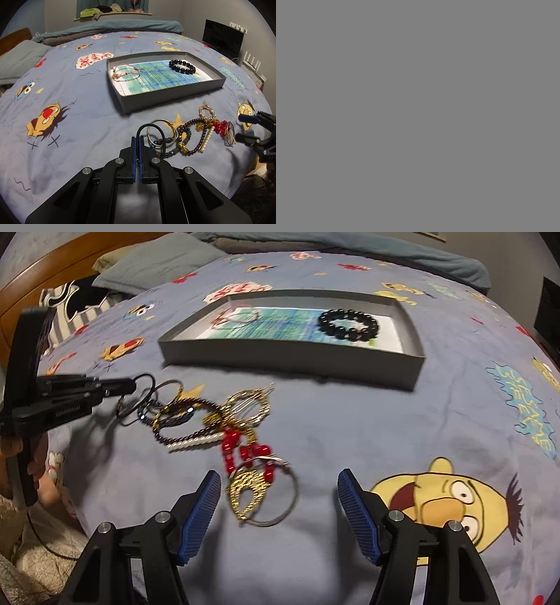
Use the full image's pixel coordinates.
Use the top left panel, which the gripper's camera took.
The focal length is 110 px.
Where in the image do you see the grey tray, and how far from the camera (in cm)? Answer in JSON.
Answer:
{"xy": [165, 99], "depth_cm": 18.0}

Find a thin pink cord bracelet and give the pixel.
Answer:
(125, 73)

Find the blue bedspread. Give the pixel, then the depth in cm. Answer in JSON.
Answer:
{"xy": [77, 137], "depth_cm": 13.3}

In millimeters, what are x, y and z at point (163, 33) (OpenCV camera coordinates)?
(258, -809, 823)

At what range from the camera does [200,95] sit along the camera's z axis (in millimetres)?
205

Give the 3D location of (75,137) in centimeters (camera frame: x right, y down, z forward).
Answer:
(-9.0, 3.4, 13.3)

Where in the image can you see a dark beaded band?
(172, 146)

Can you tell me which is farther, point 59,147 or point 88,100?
point 88,100

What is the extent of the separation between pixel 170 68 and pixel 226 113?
0.676 ft

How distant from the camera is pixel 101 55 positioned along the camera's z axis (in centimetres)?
36.0

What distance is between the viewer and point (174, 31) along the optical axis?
37.55 inches

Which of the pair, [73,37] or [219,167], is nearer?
[219,167]

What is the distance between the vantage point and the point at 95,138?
13.8 cm

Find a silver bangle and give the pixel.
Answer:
[148, 135]

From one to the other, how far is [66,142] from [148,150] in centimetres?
11.8

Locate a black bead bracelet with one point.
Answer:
(181,66)

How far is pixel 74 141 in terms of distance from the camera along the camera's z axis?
12.9 cm

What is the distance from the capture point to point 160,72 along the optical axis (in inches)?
10.48

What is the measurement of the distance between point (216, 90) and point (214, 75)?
6.5 centimetres

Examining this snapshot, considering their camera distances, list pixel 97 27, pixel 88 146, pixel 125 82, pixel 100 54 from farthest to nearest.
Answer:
pixel 97 27 > pixel 100 54 > pixel 125 82 > pixel 88 146

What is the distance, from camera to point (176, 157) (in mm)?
133

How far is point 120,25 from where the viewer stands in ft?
2.717

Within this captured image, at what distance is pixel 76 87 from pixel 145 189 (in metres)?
0.250
